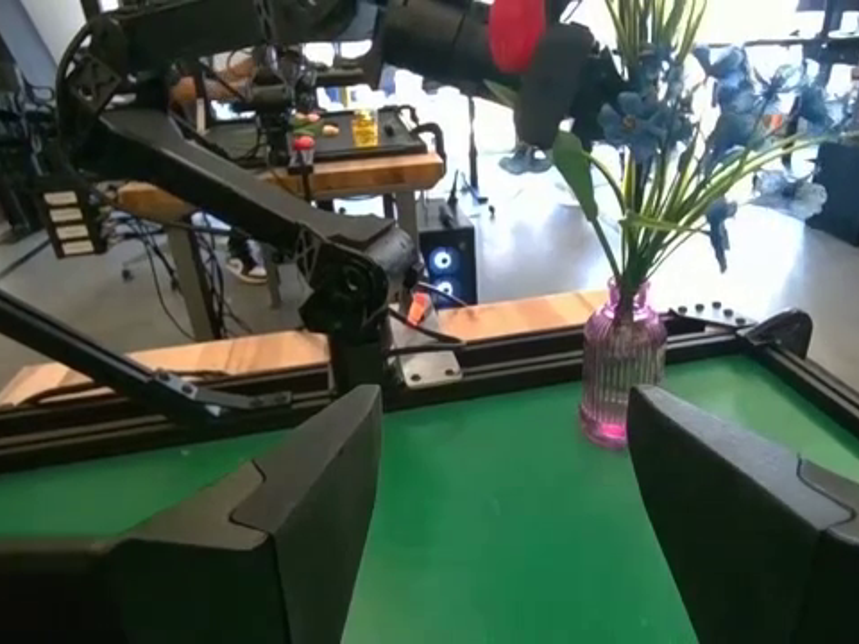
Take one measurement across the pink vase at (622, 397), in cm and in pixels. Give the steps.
True size ≈ 10.6 cm
Edge pixels: (620, 448), (626, 312)
Size in pixels = √((626 − 620)² + (448 − 312)²) = 136 px
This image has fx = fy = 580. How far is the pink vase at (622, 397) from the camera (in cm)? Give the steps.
Depth = focal length × true size / size in pixels = 580 × 10.6 / 136 = 45.2 cm
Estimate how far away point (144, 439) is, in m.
0.469
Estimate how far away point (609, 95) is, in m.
0.354
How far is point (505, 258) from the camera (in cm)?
302.1
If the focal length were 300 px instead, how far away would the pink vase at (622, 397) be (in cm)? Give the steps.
Depth = focal length × true size / size in pixels = 300 × 10.6 / 136 = 23.4 cm
